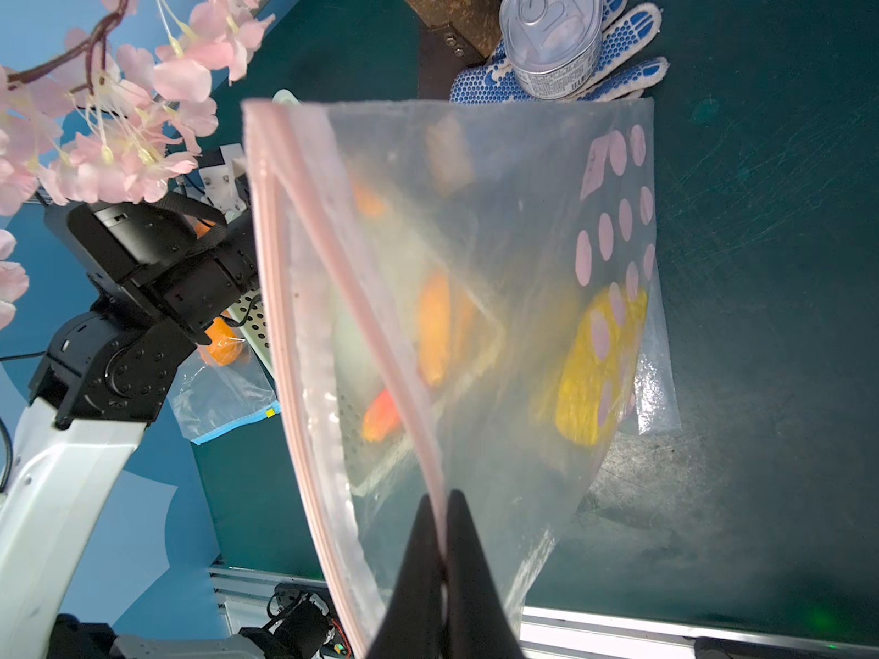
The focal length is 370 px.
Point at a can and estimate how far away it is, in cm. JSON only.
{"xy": [552, 31], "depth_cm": 26.8}
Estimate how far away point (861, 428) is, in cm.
26.8
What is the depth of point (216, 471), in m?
0.69
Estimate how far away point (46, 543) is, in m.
0.25
